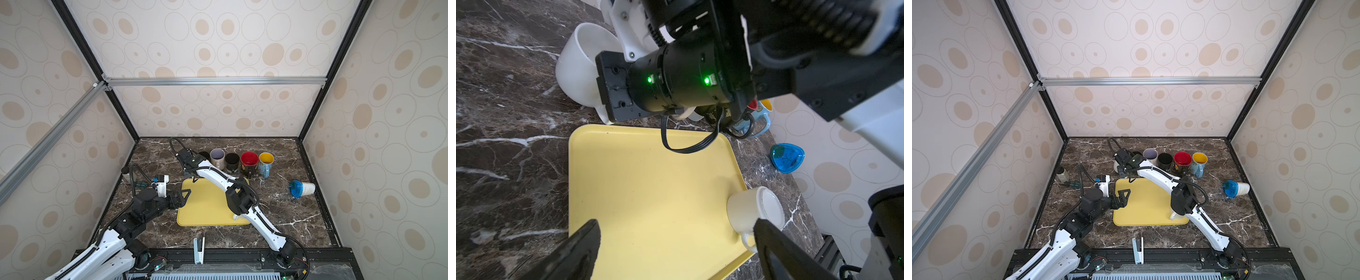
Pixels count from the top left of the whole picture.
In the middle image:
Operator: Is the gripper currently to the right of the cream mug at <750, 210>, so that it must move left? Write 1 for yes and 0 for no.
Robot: 0
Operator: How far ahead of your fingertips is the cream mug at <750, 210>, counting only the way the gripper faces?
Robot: roughly 0.149 meters
